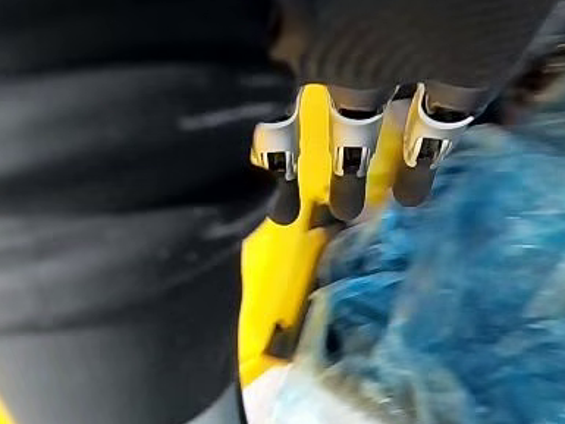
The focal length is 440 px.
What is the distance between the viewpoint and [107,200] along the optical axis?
0.05m

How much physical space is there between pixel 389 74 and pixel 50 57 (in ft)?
0.17

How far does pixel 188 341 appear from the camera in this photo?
56 millimetres

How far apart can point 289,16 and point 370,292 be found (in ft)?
0.83

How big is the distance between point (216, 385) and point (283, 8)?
5.0 centimetres

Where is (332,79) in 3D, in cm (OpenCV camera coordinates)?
(0.9, -2.3, 7.7)

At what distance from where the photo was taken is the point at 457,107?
11.2 cm

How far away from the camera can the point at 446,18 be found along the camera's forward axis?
2.56 inches

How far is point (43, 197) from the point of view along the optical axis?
0.148 feet

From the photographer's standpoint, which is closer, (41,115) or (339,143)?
(41,115)

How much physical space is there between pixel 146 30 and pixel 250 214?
0.078 feet

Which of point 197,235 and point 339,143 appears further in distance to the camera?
point 339,143

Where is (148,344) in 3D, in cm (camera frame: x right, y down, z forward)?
(-1.6, 1.5, 5.3)

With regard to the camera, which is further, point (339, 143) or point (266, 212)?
point (339, 143)

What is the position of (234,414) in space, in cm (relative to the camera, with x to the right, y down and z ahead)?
(-0.7, 3.0, 6.6)

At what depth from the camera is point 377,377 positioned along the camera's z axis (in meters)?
0.26

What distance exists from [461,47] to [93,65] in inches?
2.20

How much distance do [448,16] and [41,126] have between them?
55 mm

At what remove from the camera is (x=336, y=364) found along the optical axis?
27.6 cm

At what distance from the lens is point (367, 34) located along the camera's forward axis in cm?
6.7

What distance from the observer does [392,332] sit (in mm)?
270
